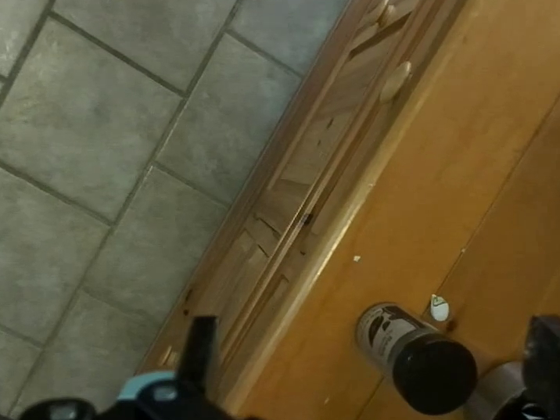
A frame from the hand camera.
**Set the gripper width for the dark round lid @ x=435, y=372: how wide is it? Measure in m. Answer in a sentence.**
In reality, the dark round lid @ x=435, y=372 is 0.044 meters wide.

